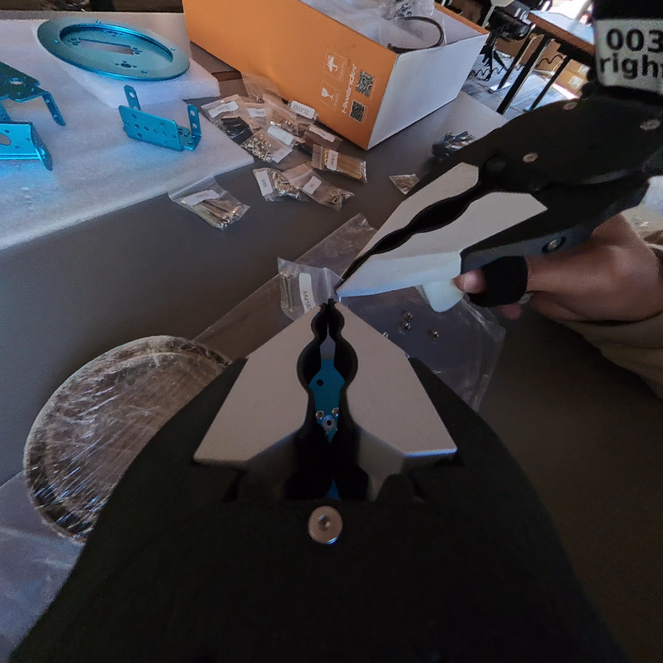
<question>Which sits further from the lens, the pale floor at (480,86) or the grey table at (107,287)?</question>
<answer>the pale floor</answer>
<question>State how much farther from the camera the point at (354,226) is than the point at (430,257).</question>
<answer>12.5 cm</answer>
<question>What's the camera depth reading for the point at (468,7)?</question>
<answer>253.5 cm</answer>
